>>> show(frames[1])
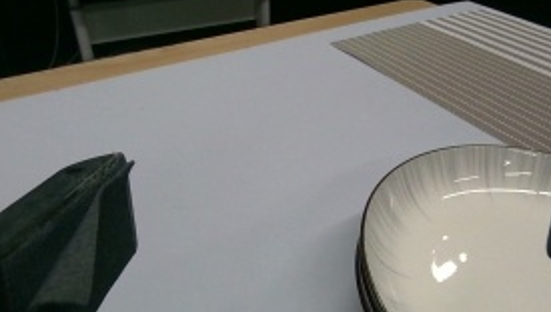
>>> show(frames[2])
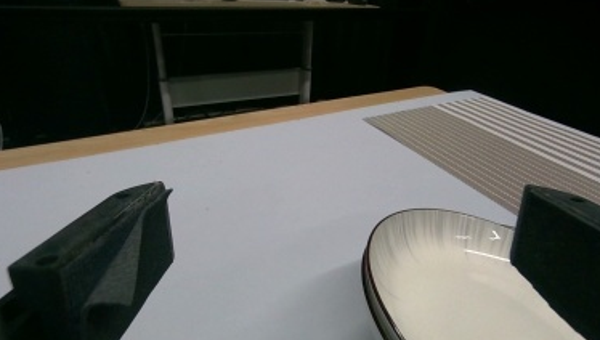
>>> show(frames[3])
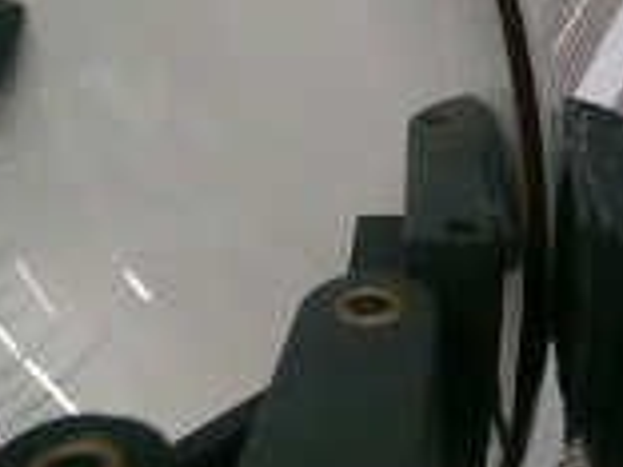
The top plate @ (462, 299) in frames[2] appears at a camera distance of two hundred thirty-five millimetres.
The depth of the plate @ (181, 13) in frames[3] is one hundred fifty-eight millimetres.
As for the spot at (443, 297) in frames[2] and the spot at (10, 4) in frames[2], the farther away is the spot at (10, 4) in frames[2].
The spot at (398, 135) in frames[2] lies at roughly four hundred eighty-nine millimetres from the camera.
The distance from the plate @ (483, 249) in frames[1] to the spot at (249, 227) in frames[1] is one hundred thirty-six millimetres.
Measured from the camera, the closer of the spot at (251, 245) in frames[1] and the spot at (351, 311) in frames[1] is the spot at (351, 311) in frames[1].
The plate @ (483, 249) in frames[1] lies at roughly two hundred thirty-eight millimetres from the camera.
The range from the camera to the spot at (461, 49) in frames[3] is one hundred seven millimetres.
